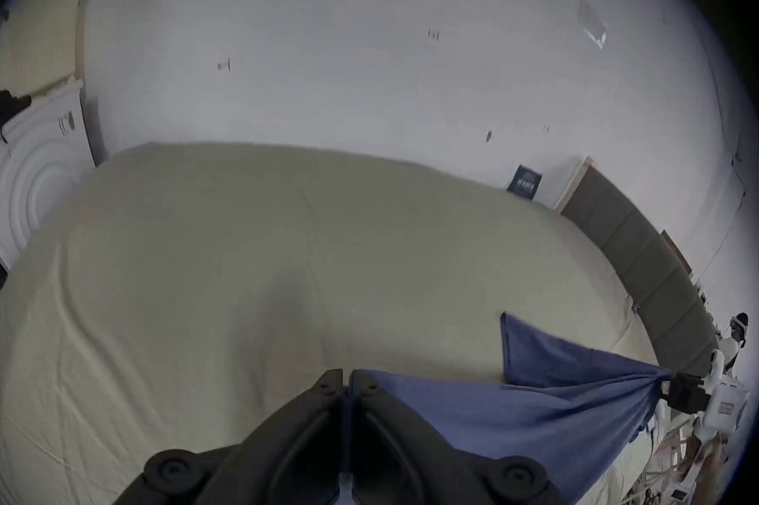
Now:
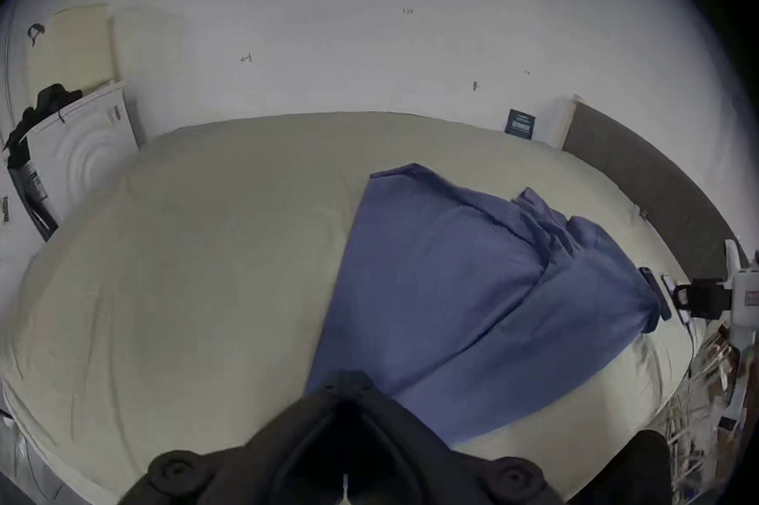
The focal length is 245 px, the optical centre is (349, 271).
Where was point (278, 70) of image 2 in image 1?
[262, 88]
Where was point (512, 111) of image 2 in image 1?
[520, 168]
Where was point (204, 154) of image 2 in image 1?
[152, 222]
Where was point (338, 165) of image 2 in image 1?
[324, 296]
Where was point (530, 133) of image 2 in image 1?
[532, 193]
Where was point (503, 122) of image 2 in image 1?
[508, 179]
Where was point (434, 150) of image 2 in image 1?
[442, 250]
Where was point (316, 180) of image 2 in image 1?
[294, 337]
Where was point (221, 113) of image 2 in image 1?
[189, 131]
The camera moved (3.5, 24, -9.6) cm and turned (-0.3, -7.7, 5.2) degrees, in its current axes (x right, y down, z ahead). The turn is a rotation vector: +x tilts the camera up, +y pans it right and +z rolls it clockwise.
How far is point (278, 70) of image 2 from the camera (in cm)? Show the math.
In image 1: (262, 88)
Lens distortion: too large to triangulate
Depth by eye: about 75.3 cm
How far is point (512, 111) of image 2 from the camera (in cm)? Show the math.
In image 1: (520, 168)
Lens distortion: too large to triangulate
Depth by eye: about 85.2 cm
